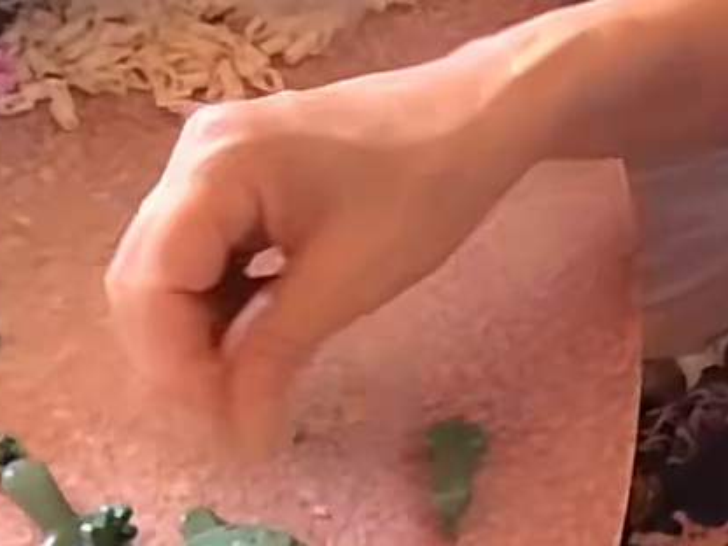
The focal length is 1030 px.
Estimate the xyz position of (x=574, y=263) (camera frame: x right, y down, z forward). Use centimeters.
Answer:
(7.7, -0.4, 37.9)

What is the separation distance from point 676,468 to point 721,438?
21 mm

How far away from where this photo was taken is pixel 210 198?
24.9cm

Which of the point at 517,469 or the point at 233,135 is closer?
the point at 233,135

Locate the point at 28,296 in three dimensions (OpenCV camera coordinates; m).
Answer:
(-0.123, 0.009, 0.375)

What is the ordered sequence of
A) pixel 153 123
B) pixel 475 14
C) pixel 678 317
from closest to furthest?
pixel 153 123, pixel 475 14, pixel 678 317

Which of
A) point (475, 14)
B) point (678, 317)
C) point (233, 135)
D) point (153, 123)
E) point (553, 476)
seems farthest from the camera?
point (678, 317)

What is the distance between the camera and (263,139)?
250mm

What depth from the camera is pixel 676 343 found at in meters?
1.02

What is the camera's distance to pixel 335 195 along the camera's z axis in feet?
0.84

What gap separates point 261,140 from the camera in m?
0.25

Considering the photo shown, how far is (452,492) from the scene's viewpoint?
1.007ft

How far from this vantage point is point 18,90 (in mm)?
441

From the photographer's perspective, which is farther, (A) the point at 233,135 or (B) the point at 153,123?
(B) the point at 153,123

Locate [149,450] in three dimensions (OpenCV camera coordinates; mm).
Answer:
(-69, 57, 329)

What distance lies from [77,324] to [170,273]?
0.423 feet

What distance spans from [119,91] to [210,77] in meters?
0.04

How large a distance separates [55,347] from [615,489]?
193 millimetres

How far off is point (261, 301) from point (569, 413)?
0.401ft

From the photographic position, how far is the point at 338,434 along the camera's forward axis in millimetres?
333

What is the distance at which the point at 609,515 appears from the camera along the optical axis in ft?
1.04

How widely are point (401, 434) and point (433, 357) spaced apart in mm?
33

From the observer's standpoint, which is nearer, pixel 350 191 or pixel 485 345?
pixel 350 191
